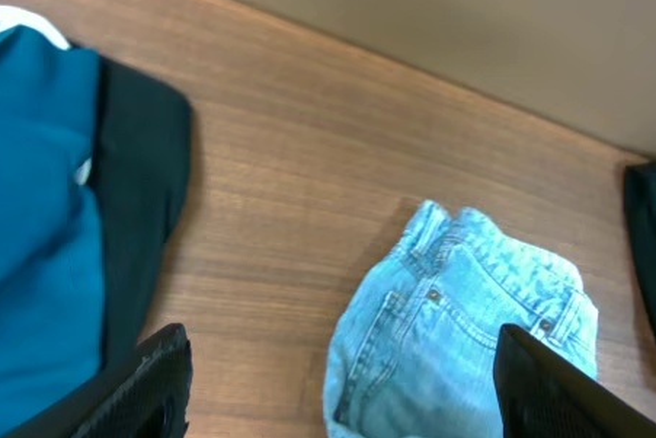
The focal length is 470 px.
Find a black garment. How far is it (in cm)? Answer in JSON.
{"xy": [137, 179], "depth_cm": 32.3}
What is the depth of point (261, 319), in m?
0.354
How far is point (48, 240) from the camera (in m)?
0.282
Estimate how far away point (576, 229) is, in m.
0.509
